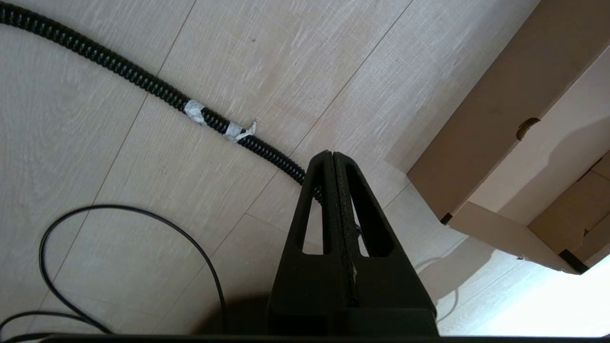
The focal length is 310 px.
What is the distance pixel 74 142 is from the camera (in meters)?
0.414

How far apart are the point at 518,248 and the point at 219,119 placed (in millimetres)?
473

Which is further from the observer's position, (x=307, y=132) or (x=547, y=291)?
(x=547, y=291)

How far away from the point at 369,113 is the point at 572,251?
0.432m

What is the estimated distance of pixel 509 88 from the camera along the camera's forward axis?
37.5 cm

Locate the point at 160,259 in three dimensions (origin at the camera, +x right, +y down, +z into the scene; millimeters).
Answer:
(-247, 148, 550)

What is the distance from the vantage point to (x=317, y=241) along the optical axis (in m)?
0.537

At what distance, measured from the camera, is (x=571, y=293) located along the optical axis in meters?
0.763

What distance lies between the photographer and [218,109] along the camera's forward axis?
0.412 meters

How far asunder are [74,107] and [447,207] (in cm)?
48.8

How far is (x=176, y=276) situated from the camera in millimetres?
577

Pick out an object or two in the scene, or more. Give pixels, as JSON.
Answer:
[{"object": "corrugated black cable", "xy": [143, 81]}]

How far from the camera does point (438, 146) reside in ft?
1.495

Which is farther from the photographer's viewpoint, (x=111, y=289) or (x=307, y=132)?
(x=111, y=289)

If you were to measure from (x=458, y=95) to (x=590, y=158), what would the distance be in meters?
0.298

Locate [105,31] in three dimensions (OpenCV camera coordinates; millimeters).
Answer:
(-217, -161, 347)

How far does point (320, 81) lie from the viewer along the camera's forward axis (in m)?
0.405

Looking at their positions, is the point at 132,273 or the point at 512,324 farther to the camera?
the point at 512,324
